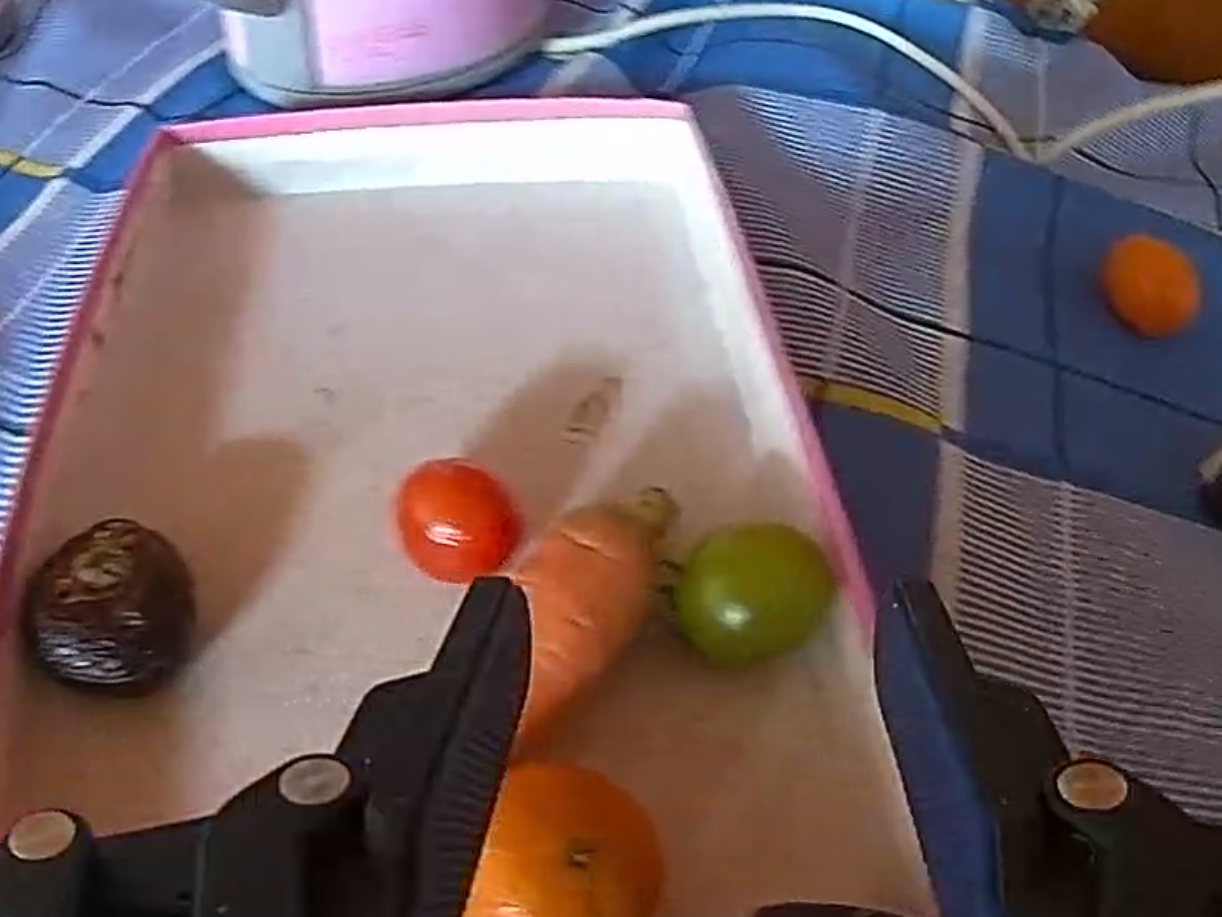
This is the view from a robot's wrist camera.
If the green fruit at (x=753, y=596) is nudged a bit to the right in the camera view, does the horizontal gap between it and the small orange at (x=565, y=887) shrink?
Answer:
No
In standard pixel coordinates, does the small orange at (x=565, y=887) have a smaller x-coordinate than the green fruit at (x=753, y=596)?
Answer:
Yes
